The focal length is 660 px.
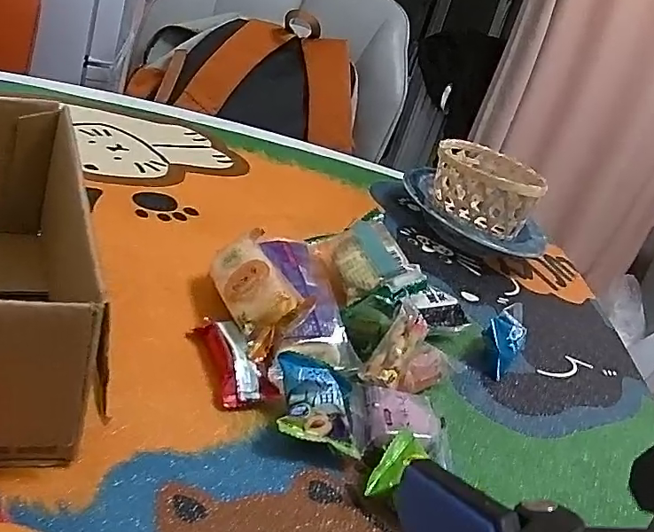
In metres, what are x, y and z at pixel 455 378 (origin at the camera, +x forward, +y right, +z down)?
(0.456, 0.092, 0.077)

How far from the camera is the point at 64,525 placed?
0.25m

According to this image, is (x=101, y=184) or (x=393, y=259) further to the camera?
(x=101, y=184)

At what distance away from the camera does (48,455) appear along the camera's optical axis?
267 mm

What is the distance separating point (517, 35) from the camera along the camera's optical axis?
1742mm

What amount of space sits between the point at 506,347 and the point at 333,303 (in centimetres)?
14.2

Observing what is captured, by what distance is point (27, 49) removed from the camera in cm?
105.3

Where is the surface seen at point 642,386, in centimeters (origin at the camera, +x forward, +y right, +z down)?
(55.2, 29.4, 10.2)

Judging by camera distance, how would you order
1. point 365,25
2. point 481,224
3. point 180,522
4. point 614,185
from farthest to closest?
point 614,185
point 365,25
point 481,224
point 180,522

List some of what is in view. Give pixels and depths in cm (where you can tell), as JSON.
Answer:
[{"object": "blue packet", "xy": [504, 340], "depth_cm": 47.1}, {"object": "woven basket", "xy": [491, 187], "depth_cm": 60.4}, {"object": "green packet", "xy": [393, 462]}]

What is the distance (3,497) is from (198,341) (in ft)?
0.54

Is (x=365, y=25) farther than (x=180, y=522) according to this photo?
Yes

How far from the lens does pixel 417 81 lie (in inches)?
79.44

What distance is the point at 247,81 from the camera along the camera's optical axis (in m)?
0.97

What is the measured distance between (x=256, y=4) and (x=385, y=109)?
0.30 m

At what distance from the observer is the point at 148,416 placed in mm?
327

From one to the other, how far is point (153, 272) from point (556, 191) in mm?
1760

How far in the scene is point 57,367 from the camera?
235 millimetres
